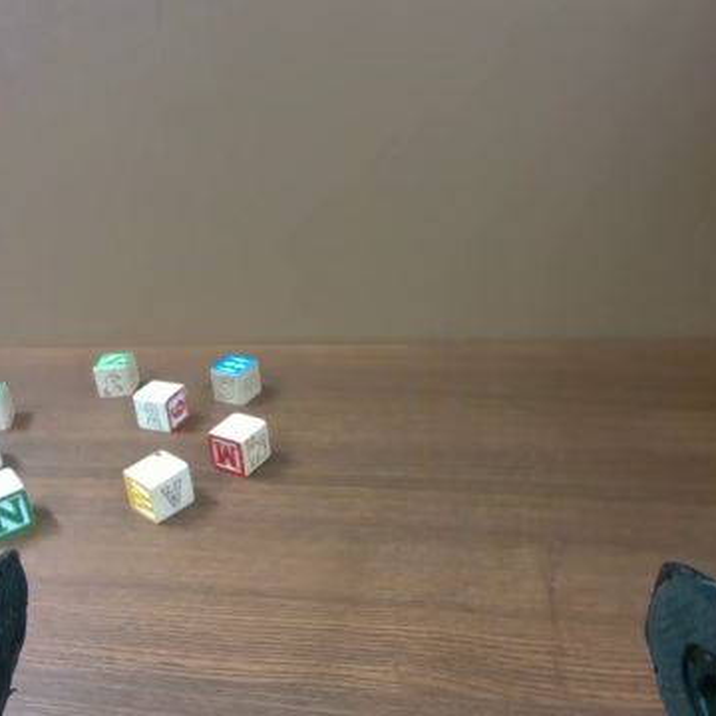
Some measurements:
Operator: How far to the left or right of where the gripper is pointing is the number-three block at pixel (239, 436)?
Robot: Roughly 2.7 in to the left for the number-three block at pixel (239, 436).
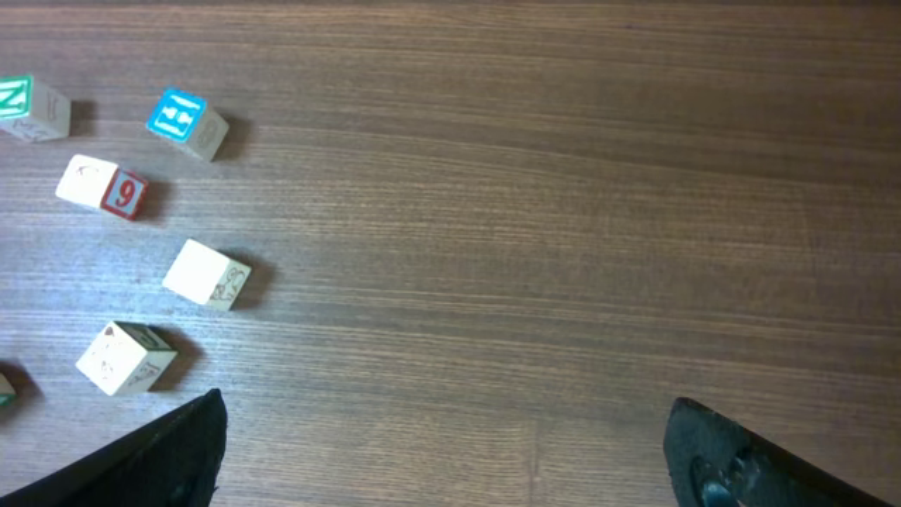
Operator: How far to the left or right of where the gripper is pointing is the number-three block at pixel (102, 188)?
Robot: Roughly 8.3 in to the left for the number-three block at pixel (102, 188).
